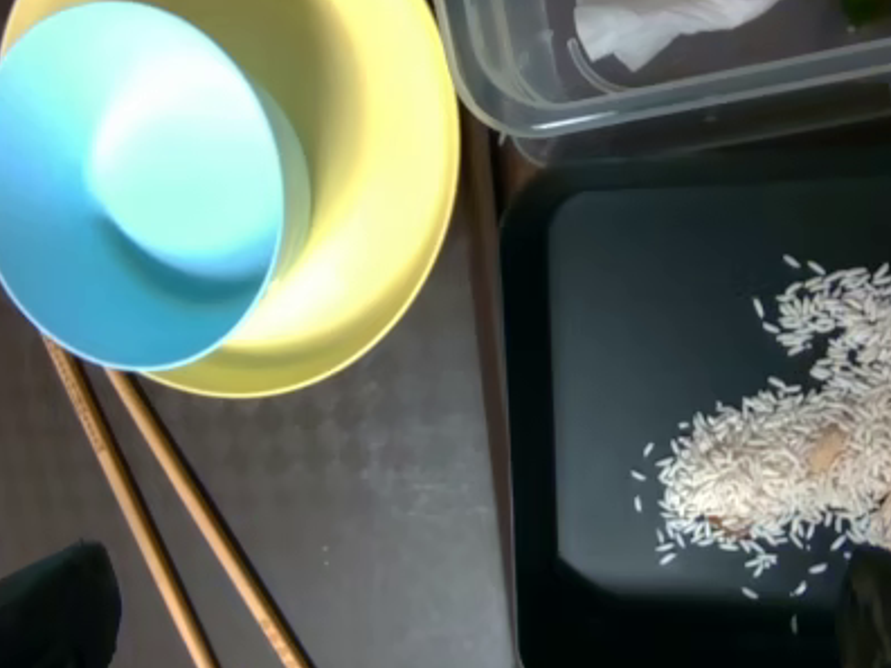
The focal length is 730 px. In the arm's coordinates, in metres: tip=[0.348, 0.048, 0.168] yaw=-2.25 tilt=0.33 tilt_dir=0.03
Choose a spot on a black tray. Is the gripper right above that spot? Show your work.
Black tray: pixel (658, 277)
Going straight down, the gripper lands at: (578, 355)
Gap right in the picture ~ 0.027 m
Gap up in the picture ~ 0.029 m
Picture right, in the arm's axes = (cos(yaw), sin(yaw)) = (cos(-2.25), sin(-2.25)) = (-0.628, -0.778)
Picture up, in the arm's axes = (-sin(yaw), cos(yaw)) = (0.778, -0.628)
Move = gap right * picture right + gap up * picture up = 0.027 * (-0.628, -0.778) + 0.029 * (0.778, -0.628) = (0.006, -0.039) m
Target = tip + move = (0.348, 0.048) + (0.006, -0.039) = (0.354, 0.009) m
Distance to move = sqrt(0.006**2 + (-0.039)**2) = 0.039 m
Lined up (within 0.02 m)? 0.039 >= 0.02, so no
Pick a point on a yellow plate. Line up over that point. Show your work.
Yellow plate: pixel (363, 232)
Going straight down, the gripper lands at: (578, 355)
Gap right in the picture ~ -0.081 m
Gap up in the picture ~ 0.043 m
Picture right, in the arm's axes = (cos(yaw), sin(yaw)) = (cos(-2.25), sin(-2.25)) = (-0.628, -0.778)
Picture up, in the arm's axes = (-sin(yaw), cos(yaw)) = (0.778, -0.628)
Move = gap right * picture right + gap up * picture up = -0.081 * (-0.628, -0.778) + 0.043 * (0.778, -0.628) = (0.084, 0.036) m
Target = tip + move = (0.348, 0.048) + (0.084, 0.036) = (0.432, 0.084) m
Distance to move = sqrt(0.084**2 + 0.036**2) = 0.091 m
Lined up before moving (within 0.02 m)? 0.091 >= 0.02, so no
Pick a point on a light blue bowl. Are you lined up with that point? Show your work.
Light blue bowl: pixel (124, 176)
Going straight down, the gripper lands at: (578, 355)
Gap right in the picture ~ -0.181 m
Gap up in the picture ~ 0.063 m
Picture right, in the arm's axes = (cos(yaw), sin(yaw)) = (cos(-2.25), sin(-2.25)) = (-0.628, -0.778)
Picture up, in the arm's axes = (-sin(yaw), cos(yaw)) = (0.778, -0.628)
Move = gap right * picture right + gap up * picture up = -0.181 * (-0.628, -0.778) + 0.063 * (0.778, -0.628) = (0.163, 0.101) m
Target = tip + move = (0.348, 0.048) + (0.163, 0.101) = (0.511, 0.149) m
Distance to move = sqrt(0.163**2 + 0.101**2) = 0.192 m
Lined up (within 0.02 m)? 0.192 >= 0.02, so no
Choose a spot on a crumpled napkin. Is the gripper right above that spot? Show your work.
Crumpled napkin: pixel (700, 5)
Going straight down, the gripper lands at: (578, 355)
Gap right in the picture ~ 0.034 m
Gap up in the picture ~ 0.111 m
Picture right, in the arm's axes = (cos(yaw), sin(yaw)) = (cos(-2.25), sin(-2.25)) = (-0.628, -0.778)
Picture up, in the arm's axes = (-sin(yaw), cos(yaw)) = (0.778, -0.628)
Move = gap right * picture right + gap up * picture up = 0.034 * (-0.628, -0.778) + 0.111 * (0.778, -0.628) = (0.065, -0.096) m
Target = tip + move = (0.348, 0.048) + (0.065, -0.096) = (0.413, -0.048) m
Distance to move = sqrt(0.065**2 + (-0.096)**2) = 0.116 m
Lined up (within 0.02 m)? 0.116 >= 0.02, so no
